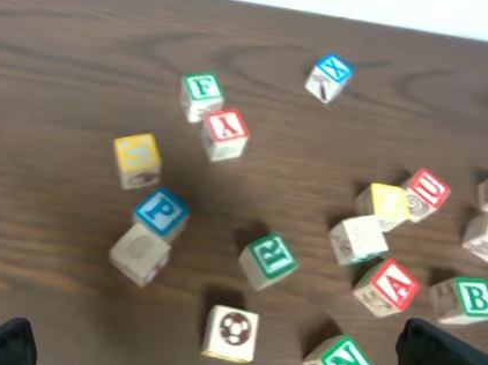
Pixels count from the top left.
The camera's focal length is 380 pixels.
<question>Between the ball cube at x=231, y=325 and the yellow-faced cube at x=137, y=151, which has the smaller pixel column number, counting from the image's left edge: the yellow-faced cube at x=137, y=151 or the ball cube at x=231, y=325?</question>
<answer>the yellow-faced cube</answer>
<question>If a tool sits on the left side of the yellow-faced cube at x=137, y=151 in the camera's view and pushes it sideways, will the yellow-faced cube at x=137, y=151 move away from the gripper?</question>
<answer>no</answer>
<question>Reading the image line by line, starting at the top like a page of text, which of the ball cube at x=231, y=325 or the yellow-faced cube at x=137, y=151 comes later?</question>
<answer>the ball cube</answer>
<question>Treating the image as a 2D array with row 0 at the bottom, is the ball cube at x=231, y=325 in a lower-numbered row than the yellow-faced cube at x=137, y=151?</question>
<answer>yes</answer>
